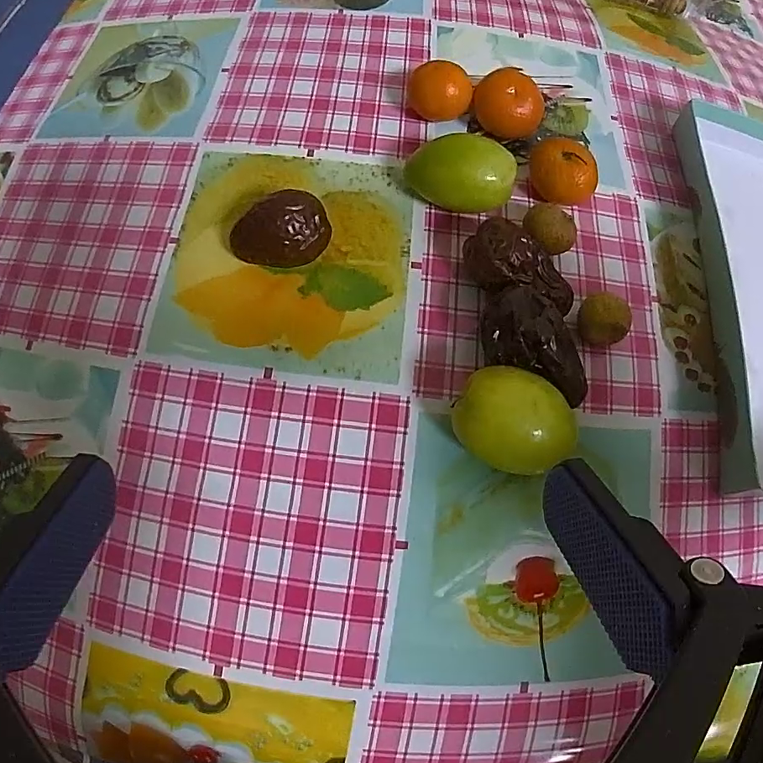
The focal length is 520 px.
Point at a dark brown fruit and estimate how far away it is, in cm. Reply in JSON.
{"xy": [285, 229], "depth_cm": 21.3}
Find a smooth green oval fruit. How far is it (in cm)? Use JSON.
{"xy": [463, 172], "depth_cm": 21.9}
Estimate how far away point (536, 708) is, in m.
0.15
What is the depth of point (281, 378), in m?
0.22
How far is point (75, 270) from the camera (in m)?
0.24
